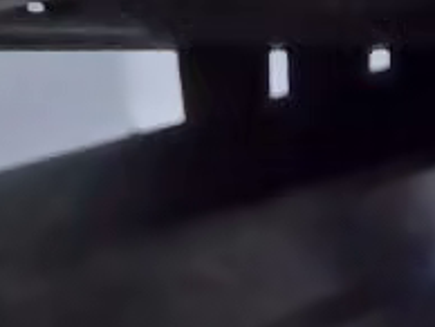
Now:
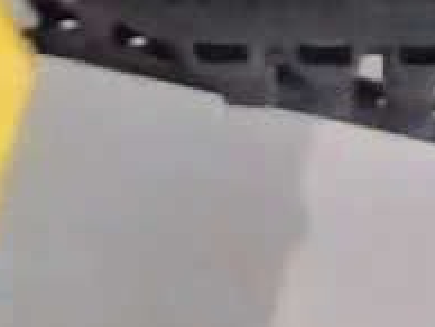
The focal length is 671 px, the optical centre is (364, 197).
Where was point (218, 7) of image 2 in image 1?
on the gripper
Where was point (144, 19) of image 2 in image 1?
on the gripper
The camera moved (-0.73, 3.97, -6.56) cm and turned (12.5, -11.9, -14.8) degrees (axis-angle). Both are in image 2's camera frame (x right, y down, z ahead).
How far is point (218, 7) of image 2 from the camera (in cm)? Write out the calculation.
Same point in image 1: it moves with the camera, so can't triangulate
Depth by eye ≈ 6.5 cm
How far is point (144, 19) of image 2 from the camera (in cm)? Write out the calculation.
Same point in image 1: it moves with the camera, so can't triangulate
Depth by eye ≈ 6.9 cm
